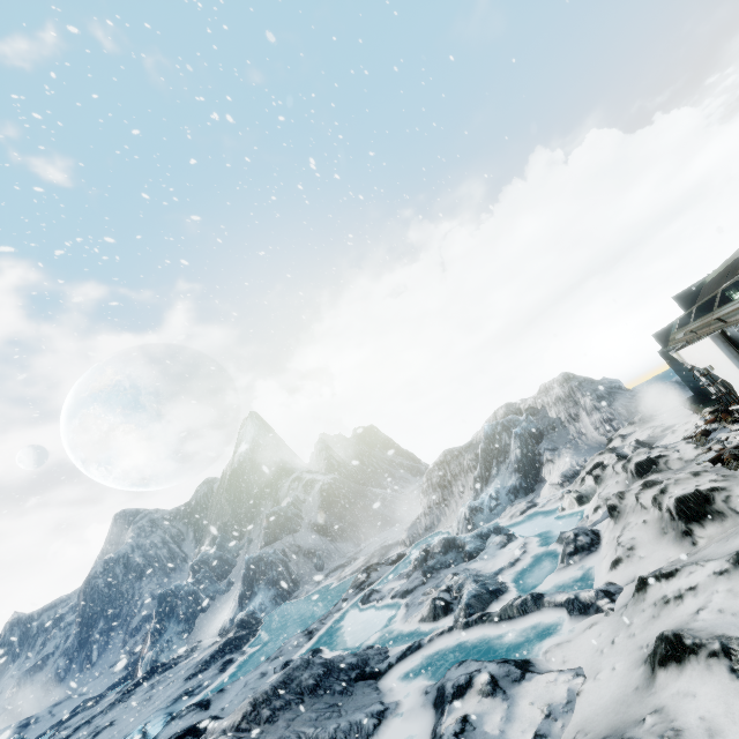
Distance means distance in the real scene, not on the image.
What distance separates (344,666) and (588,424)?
20.4m

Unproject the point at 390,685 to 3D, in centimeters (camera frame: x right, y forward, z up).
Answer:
(60, 1030, -880)

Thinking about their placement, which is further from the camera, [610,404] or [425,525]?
[425,525]

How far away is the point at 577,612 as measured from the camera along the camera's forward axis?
27.9 ft

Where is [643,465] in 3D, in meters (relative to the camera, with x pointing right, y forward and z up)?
(9.39, 12.65, -3.30)

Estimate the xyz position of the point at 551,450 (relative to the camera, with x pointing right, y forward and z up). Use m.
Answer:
(12.00, 24.39, -5.37)

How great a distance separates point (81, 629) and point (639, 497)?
106 meters

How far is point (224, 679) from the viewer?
70.5ft

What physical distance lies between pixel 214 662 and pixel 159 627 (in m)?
26.5

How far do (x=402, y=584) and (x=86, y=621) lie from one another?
3674 inches

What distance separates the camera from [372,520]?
167ft

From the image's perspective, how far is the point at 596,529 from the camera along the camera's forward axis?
12406 mm

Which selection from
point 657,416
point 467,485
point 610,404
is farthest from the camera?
point 467,485

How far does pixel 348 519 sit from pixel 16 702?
78981 mm

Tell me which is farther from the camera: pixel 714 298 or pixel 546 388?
pixel 546 388

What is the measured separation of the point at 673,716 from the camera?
408cm

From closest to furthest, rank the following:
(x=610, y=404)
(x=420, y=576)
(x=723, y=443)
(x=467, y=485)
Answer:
(x=723, y=443)
(x=420, y=576)
(x=610, y=404)
(x=467, y=485)

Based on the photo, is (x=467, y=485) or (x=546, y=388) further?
(x=467, y=485)

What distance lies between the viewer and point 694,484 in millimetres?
8828

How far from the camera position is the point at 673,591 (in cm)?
603

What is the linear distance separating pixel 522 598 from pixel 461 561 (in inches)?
305

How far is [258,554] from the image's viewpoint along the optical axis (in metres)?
44.9

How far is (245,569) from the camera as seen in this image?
142 feet
